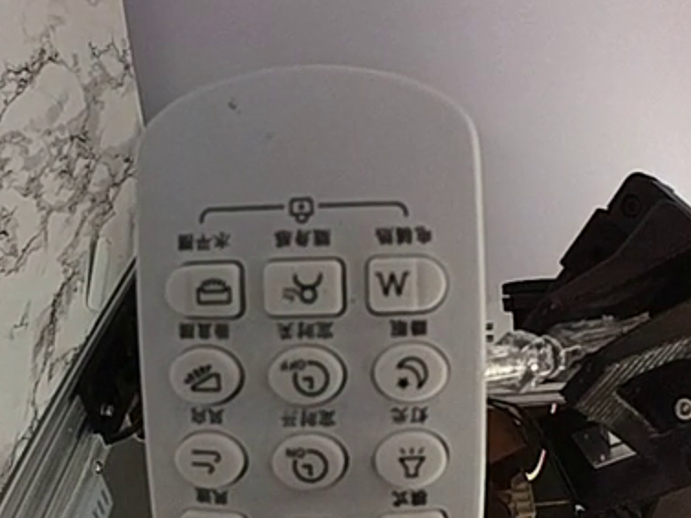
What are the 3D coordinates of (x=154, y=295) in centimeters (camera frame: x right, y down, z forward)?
(-2.5, 0.5, 7.7)

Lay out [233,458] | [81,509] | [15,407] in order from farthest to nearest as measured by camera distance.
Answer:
[81,509] → [15,407] → [233,458]

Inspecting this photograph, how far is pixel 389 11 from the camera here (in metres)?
0.583

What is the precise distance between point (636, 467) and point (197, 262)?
2.810 feet

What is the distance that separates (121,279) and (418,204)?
50.4 cm

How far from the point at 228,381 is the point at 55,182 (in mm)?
399

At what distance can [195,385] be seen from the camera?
7.6cm

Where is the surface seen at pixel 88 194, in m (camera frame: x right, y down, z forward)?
(-0.208, -0.053, 0.473)

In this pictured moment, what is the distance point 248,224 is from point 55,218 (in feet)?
1.283

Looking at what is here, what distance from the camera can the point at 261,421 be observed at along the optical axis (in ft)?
0.248

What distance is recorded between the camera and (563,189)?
67.8 cm

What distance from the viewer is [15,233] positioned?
1.180ft

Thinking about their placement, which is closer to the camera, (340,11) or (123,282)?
(123,282)

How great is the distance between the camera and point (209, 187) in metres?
0.077

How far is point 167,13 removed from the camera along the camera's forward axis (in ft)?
1.882

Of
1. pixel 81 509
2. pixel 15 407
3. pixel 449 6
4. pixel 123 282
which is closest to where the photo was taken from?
pixel 15 407

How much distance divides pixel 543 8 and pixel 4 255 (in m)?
0.539

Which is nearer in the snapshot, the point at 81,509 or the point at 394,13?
the point at 81,509

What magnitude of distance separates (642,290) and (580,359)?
0.132 feet

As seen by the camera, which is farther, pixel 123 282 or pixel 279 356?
pixel 123 282

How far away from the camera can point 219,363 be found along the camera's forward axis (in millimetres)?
76

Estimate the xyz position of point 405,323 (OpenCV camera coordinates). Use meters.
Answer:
(0.007, 0.008, 0.076)

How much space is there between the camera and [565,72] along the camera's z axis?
610 mm
